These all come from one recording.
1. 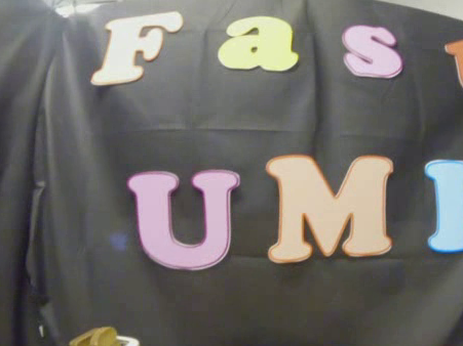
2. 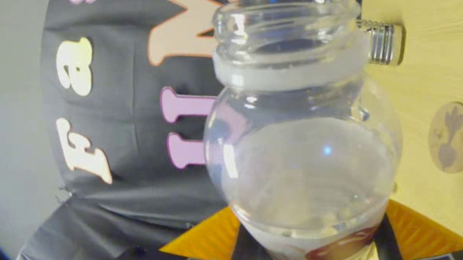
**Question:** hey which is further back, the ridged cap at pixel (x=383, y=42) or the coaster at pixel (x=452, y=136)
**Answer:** The ridged cap

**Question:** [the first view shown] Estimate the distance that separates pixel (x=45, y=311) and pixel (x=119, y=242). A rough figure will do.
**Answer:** 352 mm

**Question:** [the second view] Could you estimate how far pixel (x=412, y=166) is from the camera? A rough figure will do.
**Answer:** 297 mm

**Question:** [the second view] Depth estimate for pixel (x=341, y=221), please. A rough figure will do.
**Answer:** 74 mm

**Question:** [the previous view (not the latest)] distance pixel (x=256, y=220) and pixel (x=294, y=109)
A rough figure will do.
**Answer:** 353 mm

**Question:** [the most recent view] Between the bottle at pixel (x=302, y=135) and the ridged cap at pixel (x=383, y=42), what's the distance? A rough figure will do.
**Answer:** 331 mm

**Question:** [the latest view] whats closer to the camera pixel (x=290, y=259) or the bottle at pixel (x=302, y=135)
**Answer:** The bottle at pixel (x=302, y=135)

